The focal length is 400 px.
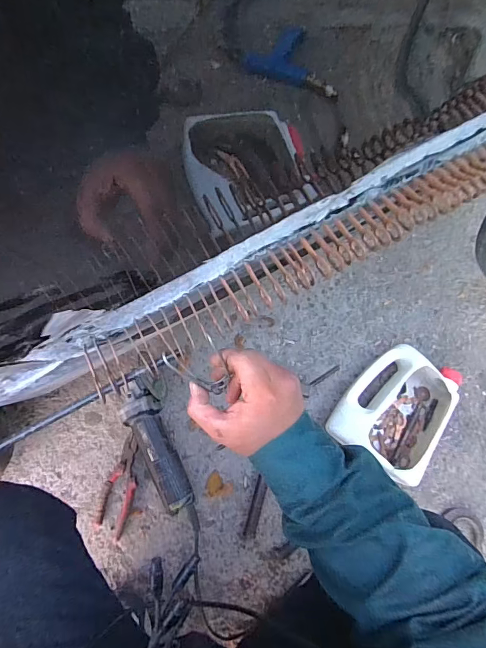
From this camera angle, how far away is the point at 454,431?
30.70 inches

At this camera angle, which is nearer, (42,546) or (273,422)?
(273,422)

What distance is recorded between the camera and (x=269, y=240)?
1.279 ft

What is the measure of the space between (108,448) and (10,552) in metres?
0.32

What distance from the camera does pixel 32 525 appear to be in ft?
1.57

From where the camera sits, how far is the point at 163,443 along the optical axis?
0.71m

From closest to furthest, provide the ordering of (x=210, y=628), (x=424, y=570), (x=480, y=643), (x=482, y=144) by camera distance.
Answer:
1. (x=480, y=643)
2. (x=424, y=570)
3. (x=482, y=144)
4. (x=210, y=628)

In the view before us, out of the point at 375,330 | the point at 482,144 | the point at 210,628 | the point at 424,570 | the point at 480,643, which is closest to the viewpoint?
the point at 480,643

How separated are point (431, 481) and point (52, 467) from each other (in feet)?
2.37

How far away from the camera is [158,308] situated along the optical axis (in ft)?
1.24

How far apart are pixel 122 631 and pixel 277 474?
290 millimetres

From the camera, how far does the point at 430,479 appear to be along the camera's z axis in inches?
29.85

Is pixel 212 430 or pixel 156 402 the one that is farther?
pixel 156 402

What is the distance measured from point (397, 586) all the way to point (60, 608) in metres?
0.36

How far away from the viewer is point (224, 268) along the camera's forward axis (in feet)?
1.26

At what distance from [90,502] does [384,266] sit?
2.525ft

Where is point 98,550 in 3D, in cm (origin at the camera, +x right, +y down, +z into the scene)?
(-26.1, 40.9, 71.7)

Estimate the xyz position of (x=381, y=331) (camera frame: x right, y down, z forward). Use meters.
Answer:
(0.292, 0.016, 0.837)

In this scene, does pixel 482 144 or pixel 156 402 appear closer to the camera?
pixel 482 144

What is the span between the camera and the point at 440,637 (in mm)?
295

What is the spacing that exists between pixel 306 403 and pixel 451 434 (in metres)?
0.29

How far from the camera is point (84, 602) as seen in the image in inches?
18.06

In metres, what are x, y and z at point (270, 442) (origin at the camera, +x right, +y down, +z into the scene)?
(0.026, 0.115, 0.385)
